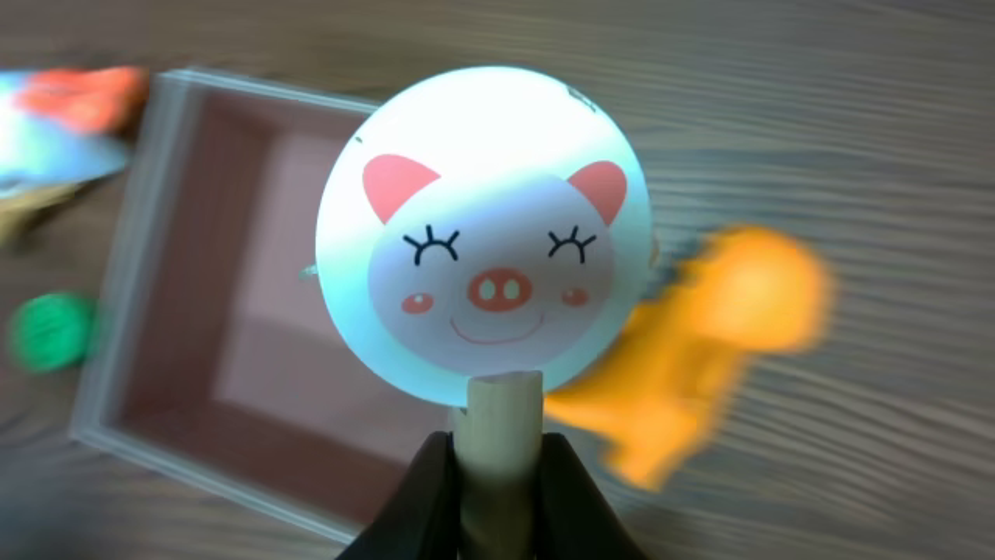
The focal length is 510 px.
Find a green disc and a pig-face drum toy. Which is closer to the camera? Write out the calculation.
Green disc: pixel (53, 319), depth ≈ 34.3 cm
Pig-face drum toy: pixel (485, 234), depth ≈ 7.0 cm
Comparison: 7.0 < 34.3
Closer to the camera: pig-face drum toy
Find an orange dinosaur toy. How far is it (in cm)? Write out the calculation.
Position in the image: (743, 308)
Endpoints: (605, 437), (806, 248)
Apparent span = sqrt((806 - 605)^2 + (437 - 248)^2) = 276 px
Physical span ≈ 12.6 cm
Distance = focal length * physical span / apparent span = 510 * 12.6 / 276 = 23.3 cm
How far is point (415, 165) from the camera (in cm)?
6.7
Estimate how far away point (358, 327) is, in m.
0.073
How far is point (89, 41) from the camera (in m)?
0.382
